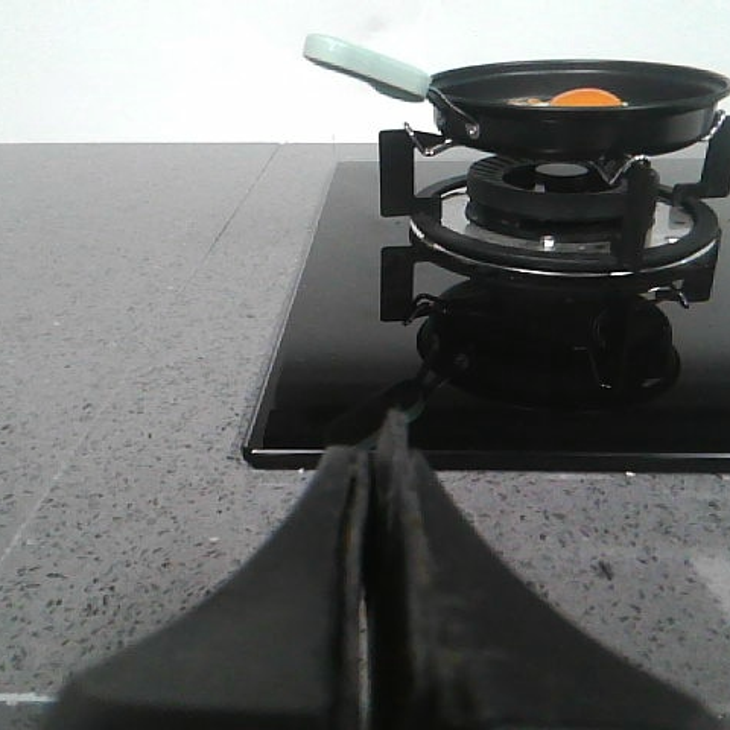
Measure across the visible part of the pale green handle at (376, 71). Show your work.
Real size ≈ 6.2 cm
Edge pixels: (305, 44), (427, 91)
Size in pixels = √((427 - 305)² + (91 - 44)²) = 131 px
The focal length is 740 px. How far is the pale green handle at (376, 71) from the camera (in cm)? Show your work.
Distance from the camera = focal length × real size / size in pixels = 740 × 6.2 / 131 = 35.0 cm
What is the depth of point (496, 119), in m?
0.36
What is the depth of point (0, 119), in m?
0.71
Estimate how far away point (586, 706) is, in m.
0.06
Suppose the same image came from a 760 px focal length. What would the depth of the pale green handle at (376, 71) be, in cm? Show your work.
Distance from the camera = focal length × real size / size in pixels = 760 × 6.2 / 131 = 36.0 cm
